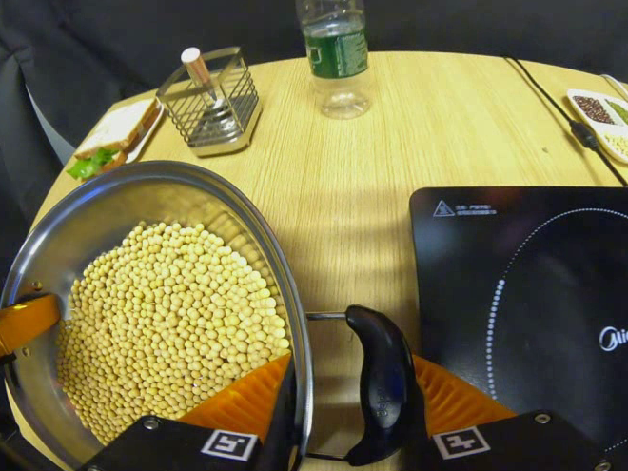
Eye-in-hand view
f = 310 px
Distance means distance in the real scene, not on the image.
The segment joining the spot at pixel x=301, y=320 and the spot at pixel x=299, y=69 has a length of 39.0 cm.
The segment joining the spot at pixel x=112, y=339 and the spot at pixel x=492, y=159 has a length of 33.7 cm.
The segment joining the spot at pixel x=255, y=309 and the spot at pixel x=248, y=156 has a length of 16.7 cm.
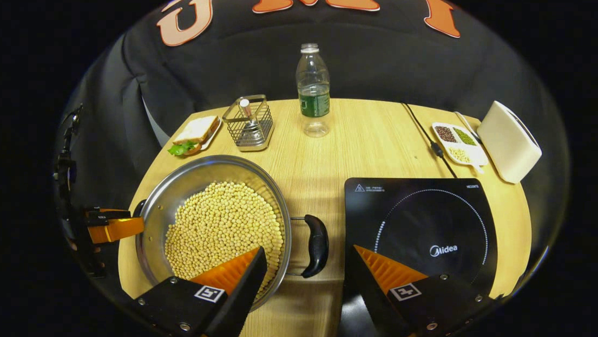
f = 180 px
The segment joining the spot at pixel x=378, y=216 and the spot at pixel x=204, y=88 has a length of 65.1 cm.
The segment joining the spot at pixel x=366, y=180 and the spot at pixel x=403, y=65 has a length of 44.3 cm.
The segment joining the spot at pixel x=189, y=134 and the spot at pixel x=354, y=187 has a length of 38.8 cm.
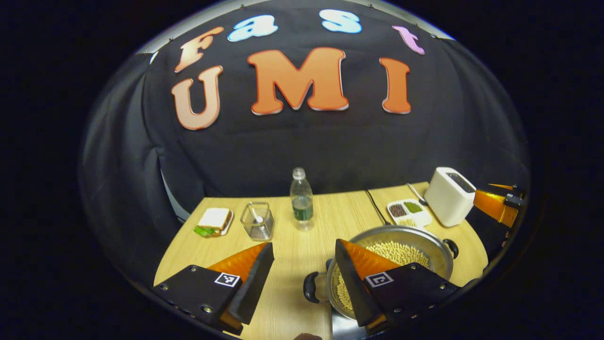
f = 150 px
The segment joining the spot at pixel x=347, y=209 and the spot at pixel x=349, y=142 has a length of 30.7 cm.
The segment joining the spot at pixel x=394, y=231 and the spot at pixel x=415, y=204 has a length of 27.0 cm.
The segment joining the spot at pixel x=211, y=233 and the spot at pixel x=223, y=100 has a length of 56.9 cm.
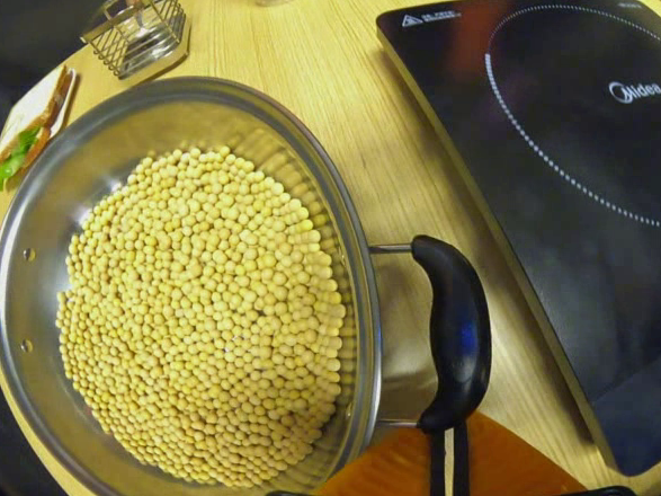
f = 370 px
The segment joining the spot at pixel x=498, y=26 and the spot at pixel x=223, y=309 has a length of 24.8 cm.
The segment joining the spot at pixel x=153, y=284 and the spot at pixel x=657, y=253 has a length of 27.2 cm.
The segment joining the spot at pixel x=367, y=484 and the spot at pixel x=243, y=331 has a length of 11.9 cm.
